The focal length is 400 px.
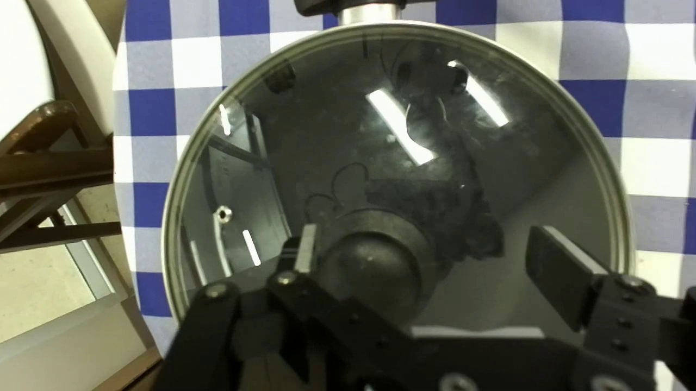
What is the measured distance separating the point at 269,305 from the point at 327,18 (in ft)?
0.878

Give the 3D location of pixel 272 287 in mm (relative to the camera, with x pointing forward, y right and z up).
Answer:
(113, -22, -26)

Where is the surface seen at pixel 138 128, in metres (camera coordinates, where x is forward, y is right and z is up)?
(0.350, -0.185, 0.060)

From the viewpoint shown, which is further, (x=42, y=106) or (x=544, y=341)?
(x=42, y=106)

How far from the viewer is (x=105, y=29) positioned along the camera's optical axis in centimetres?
73.1

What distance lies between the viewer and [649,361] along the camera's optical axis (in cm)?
8.0

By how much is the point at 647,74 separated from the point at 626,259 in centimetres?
17.0

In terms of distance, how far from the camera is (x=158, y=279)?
360mm

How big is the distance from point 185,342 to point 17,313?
5.047 feet

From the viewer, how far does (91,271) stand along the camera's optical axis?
1.158m

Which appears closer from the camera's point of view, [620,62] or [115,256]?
[620,62]

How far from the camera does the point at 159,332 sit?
0.365 meters

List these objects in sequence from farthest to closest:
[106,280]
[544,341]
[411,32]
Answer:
[106,280] → [411,32] → [544,341]

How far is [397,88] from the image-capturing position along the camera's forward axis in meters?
0.189

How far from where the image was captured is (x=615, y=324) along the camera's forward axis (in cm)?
9.1

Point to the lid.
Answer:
[505, 180]

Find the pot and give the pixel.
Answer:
(372, 14)

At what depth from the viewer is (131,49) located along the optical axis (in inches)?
13.58

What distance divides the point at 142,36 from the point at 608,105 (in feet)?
1.226

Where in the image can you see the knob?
[375, 266]
